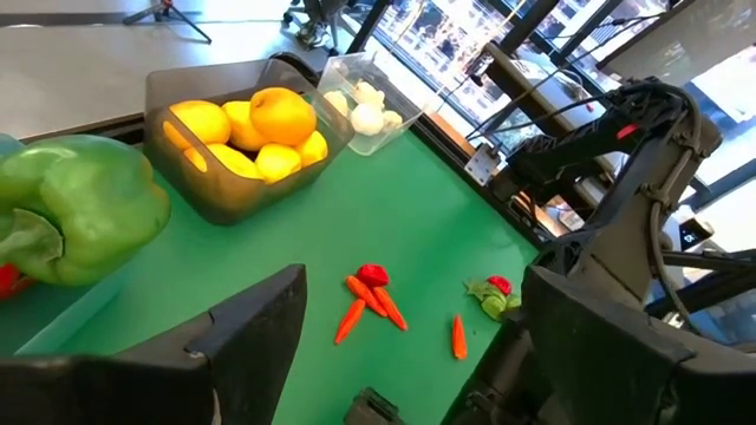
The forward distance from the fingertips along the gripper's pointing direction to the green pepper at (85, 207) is 7.7 cm.
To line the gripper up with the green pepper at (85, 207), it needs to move 15.4 cm left.
